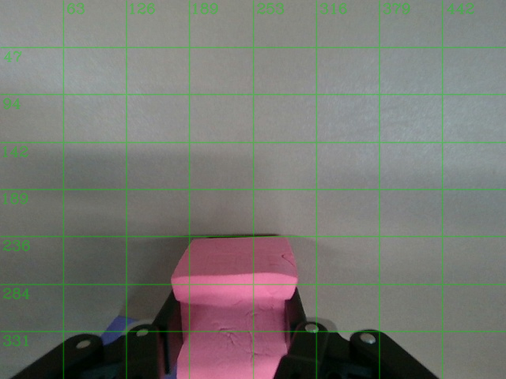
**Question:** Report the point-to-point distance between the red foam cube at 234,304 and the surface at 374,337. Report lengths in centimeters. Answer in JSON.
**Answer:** {"result_cm": 6.0}

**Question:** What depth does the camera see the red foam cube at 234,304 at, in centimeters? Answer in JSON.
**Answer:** {"result_cm": 13.8}

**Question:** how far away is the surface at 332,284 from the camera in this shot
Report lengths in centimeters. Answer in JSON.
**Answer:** {"result_cm": 20.6}

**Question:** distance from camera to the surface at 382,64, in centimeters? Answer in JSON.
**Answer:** {"result_cm": 18.6}

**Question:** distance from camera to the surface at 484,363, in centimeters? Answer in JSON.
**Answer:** {"result_cm": 21.2}

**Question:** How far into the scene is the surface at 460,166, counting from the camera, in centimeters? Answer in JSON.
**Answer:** {"result_cm": 19.3}

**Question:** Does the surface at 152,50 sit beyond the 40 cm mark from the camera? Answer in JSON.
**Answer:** {"result": false}

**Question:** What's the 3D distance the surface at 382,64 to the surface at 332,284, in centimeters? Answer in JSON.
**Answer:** {"result_cm": 14.4}

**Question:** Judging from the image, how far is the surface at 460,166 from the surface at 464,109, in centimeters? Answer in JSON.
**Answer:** {"result_cm": 3.6}

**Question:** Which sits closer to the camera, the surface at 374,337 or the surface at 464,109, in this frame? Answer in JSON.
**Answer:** {"result": "surface at 374,337"}

